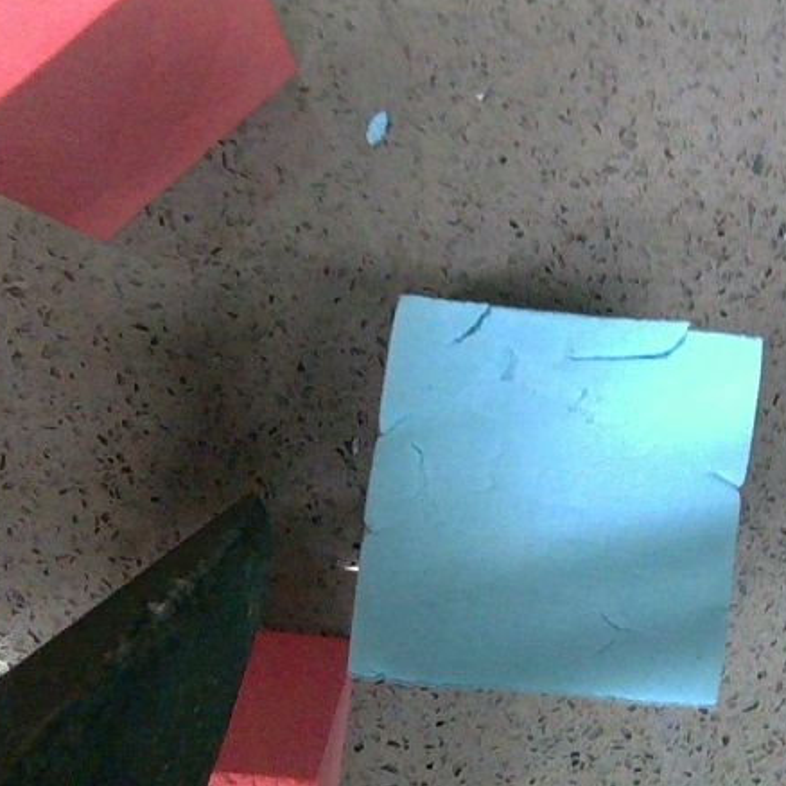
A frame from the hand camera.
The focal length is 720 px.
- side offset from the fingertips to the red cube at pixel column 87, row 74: 7 cm to the left
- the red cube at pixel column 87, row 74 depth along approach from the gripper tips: 4 cm
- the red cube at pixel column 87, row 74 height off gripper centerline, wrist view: 5 cm up
